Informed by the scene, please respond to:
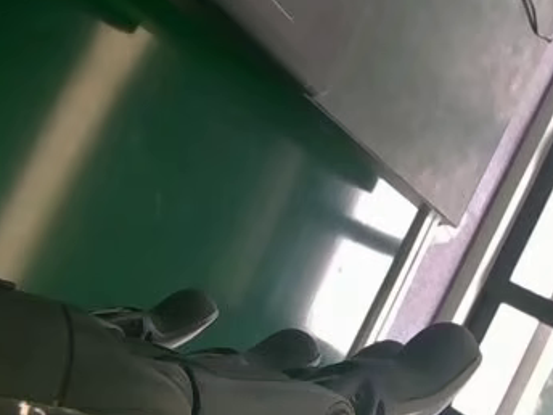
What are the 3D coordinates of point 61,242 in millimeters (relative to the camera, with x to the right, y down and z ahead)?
(-124, 20, 407)

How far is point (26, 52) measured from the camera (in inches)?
13.63

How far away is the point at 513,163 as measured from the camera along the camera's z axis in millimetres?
2192

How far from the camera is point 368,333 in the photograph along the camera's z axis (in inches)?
28.84

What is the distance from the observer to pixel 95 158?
40.2cm

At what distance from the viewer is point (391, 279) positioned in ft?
2.363

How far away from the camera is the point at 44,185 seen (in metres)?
0.384

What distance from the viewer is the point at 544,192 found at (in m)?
2.368

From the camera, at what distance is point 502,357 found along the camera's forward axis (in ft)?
7.572

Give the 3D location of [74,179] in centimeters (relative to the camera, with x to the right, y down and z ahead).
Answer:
(-11.5, -1.7, 39.7)

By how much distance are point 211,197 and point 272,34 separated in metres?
0.164

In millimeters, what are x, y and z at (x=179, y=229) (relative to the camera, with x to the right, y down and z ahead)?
(-66, 14, 475)

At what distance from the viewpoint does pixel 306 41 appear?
37.0cm
